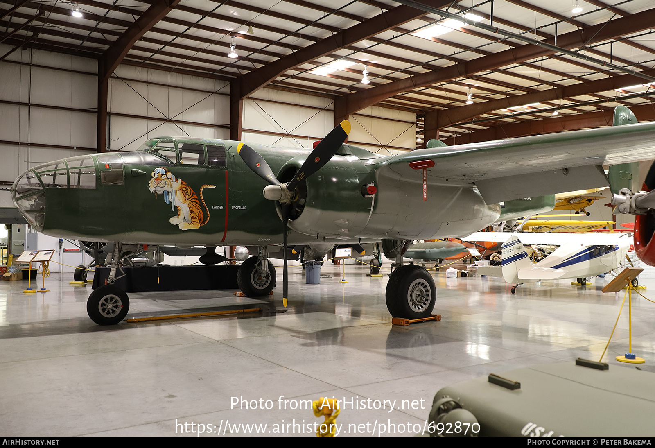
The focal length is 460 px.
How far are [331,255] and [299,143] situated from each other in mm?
14163

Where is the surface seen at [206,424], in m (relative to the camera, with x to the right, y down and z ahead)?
(-1.04, 1.72, 3.99)

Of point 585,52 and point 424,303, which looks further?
point 585,52

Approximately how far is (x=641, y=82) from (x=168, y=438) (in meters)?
28.5

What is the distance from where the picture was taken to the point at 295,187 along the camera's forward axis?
848cm

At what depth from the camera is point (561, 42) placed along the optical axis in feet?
65.1

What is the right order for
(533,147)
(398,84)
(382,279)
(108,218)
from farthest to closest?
(398,84) → (382,279) → (108,218) → (533,147)

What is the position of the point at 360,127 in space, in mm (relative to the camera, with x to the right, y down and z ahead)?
(2226, -6513, 31406)

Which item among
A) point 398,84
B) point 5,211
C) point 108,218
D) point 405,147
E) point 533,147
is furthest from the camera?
point 405,147

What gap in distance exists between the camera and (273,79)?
24.0 m

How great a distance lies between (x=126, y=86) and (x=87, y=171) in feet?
60.2

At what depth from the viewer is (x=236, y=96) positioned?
26.2 m

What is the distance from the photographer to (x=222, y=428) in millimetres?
3889

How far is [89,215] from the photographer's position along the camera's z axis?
8156 millimetres

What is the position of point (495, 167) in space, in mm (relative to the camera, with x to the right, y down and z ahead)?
(3040, -1021, 8430)

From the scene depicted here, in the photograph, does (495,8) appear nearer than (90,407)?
No

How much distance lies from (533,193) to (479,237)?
10.5m

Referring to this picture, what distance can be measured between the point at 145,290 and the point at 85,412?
1137cm

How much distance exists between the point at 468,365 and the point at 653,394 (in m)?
4.42

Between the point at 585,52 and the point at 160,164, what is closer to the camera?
the point at 160,164

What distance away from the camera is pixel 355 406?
4.43 metres

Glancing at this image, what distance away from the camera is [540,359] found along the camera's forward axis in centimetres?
643

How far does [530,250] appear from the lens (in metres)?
22.9
